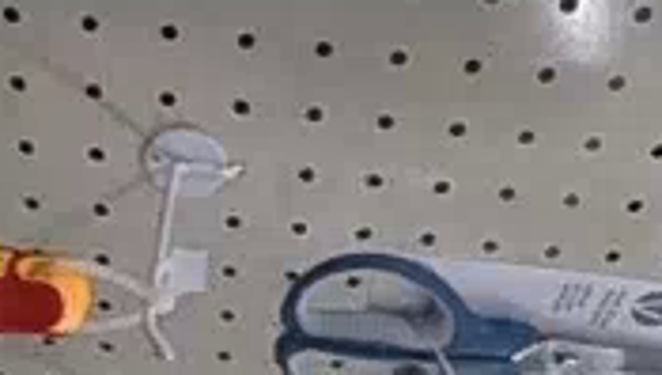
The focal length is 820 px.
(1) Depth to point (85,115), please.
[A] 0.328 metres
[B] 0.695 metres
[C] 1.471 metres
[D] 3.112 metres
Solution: [A]
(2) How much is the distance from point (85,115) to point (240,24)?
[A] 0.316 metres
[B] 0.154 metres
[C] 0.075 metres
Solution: [C]
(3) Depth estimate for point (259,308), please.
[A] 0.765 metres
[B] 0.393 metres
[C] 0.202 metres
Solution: [B]
